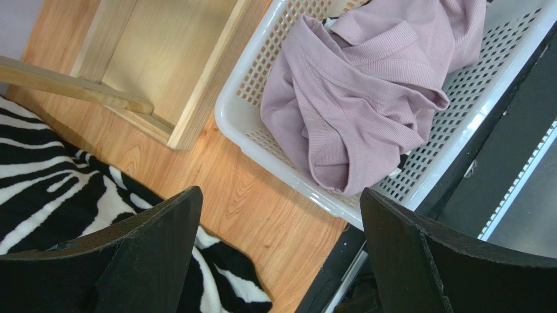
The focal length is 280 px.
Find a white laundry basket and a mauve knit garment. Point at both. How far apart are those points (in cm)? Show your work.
White laundry basket: pixel (519, 20), depth ≈ 31.2 cm
Mauve knit garment: pixel (354, 96), depth ≈ 30.2 cm
Gap in the image plane ≈ 20.6 cm
Depth gap = 31.2 - 30.2 = 1.0 cm
Distance = √(gap in the image plane² + depth gap²) = √(20.6² + 1.0²) = 20.6 cm
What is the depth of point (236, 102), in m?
0.36
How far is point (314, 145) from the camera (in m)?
0.30
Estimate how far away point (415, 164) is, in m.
0.34
